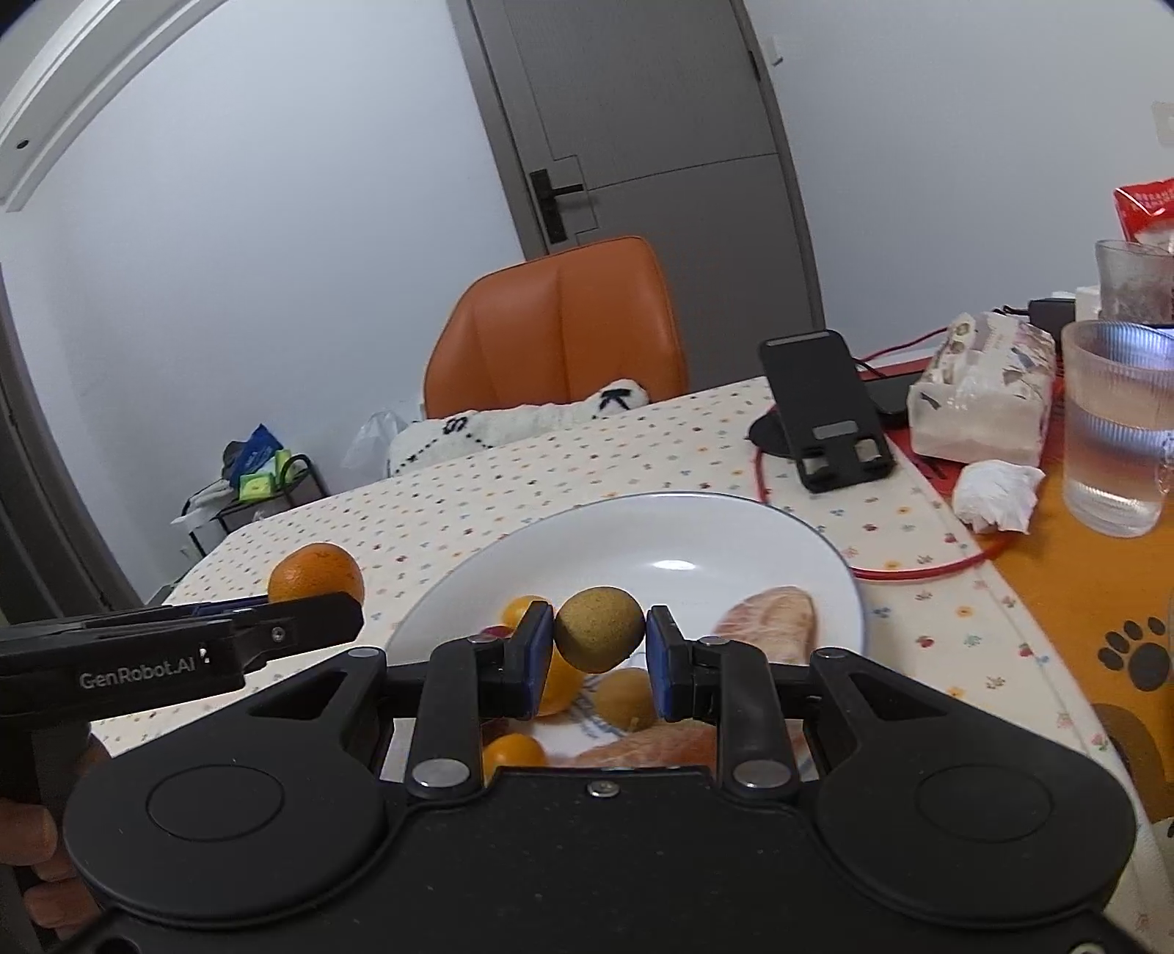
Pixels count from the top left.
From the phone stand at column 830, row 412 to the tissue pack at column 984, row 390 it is 4.2 inches.
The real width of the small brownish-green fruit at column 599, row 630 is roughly 0.9 inches.
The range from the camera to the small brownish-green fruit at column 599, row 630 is 5.0 inches.
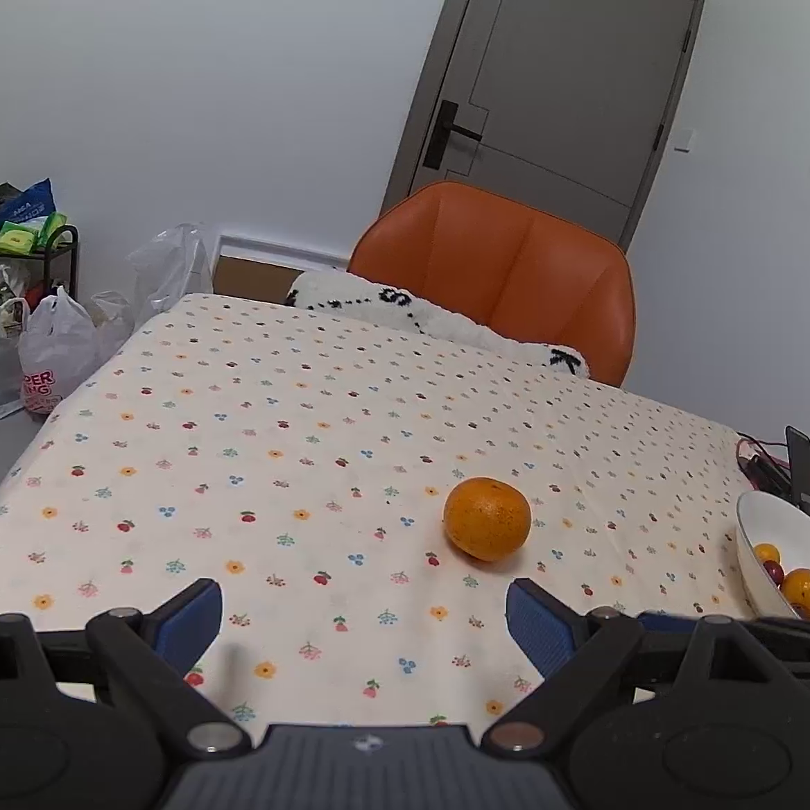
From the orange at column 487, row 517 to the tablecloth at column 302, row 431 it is 5.1 inches.
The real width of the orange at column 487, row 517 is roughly 1.7 inches.
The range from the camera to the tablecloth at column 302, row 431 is 12.2 inches.
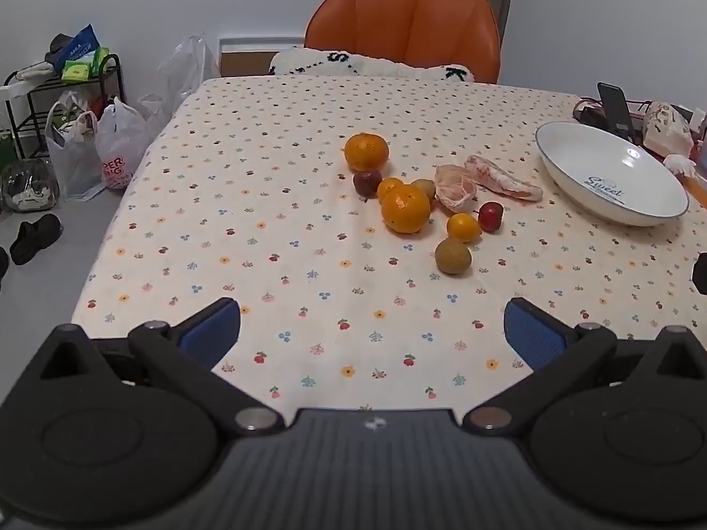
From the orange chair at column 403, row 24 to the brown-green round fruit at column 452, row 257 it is 32.3 inches.
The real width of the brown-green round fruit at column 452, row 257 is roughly 1.1 inches.
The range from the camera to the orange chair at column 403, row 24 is 37.1 inches.
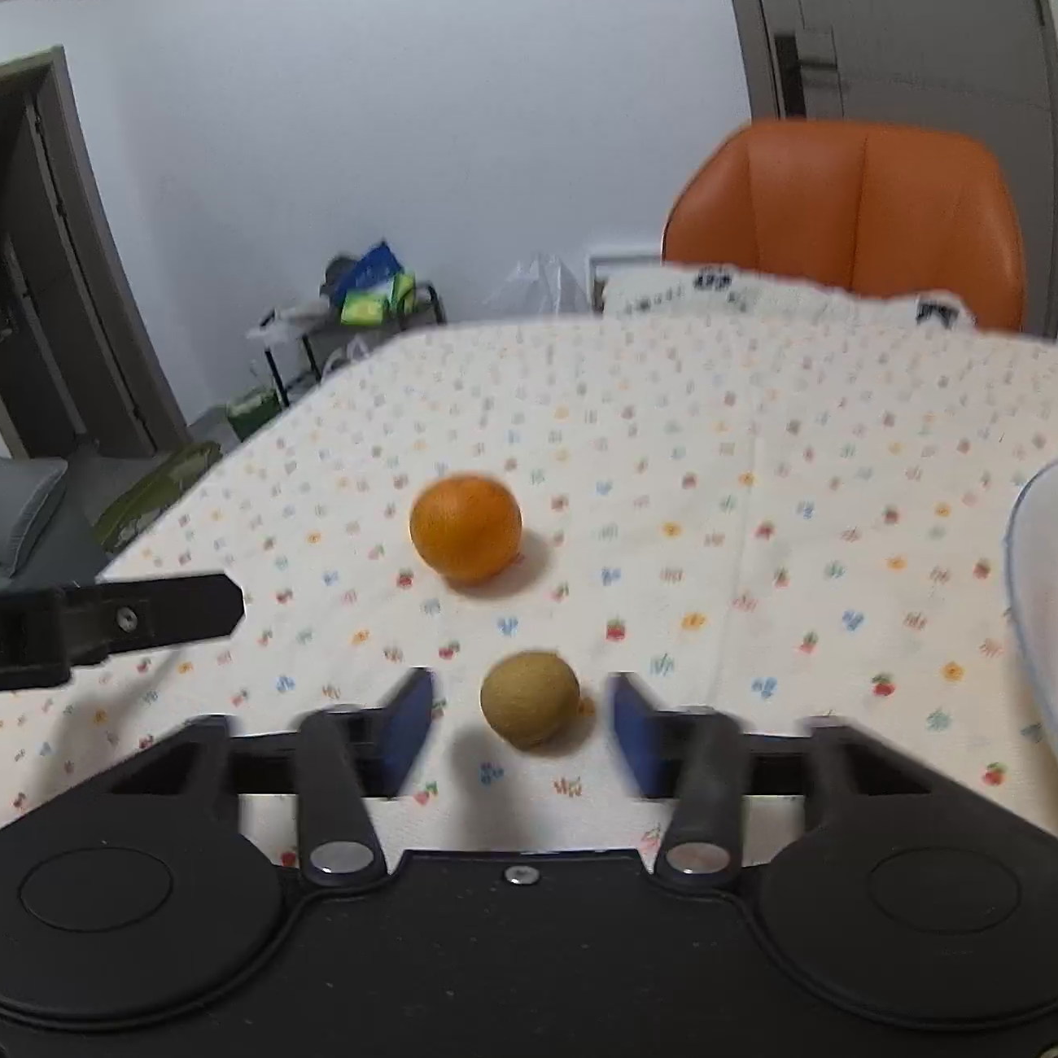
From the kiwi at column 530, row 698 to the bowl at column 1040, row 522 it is 6.9 inches.
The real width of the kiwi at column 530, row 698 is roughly 1.1 inches.
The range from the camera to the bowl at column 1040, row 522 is 5.7 inches.
